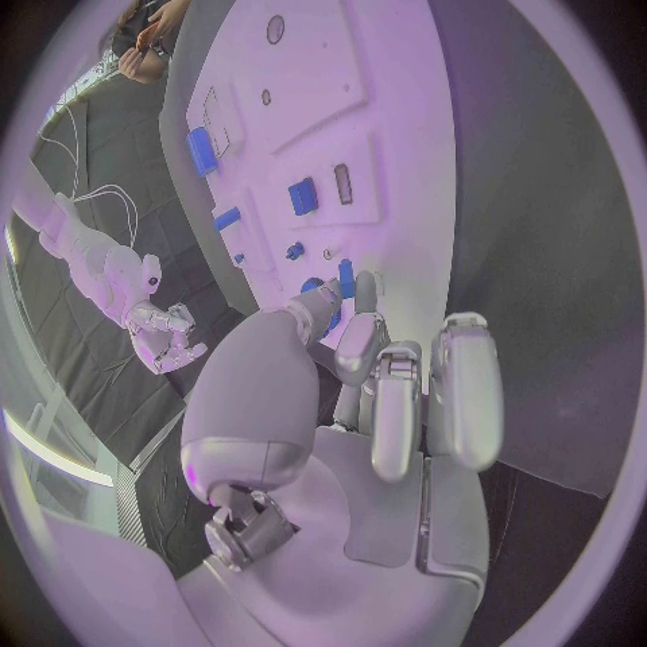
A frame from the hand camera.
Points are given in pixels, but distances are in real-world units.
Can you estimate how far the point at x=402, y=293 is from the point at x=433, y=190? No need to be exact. 72 mm.
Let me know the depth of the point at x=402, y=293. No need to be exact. 147 mm.
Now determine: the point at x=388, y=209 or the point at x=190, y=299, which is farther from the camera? The point at x=190, y=299.
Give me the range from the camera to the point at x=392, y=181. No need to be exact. 103 mm.
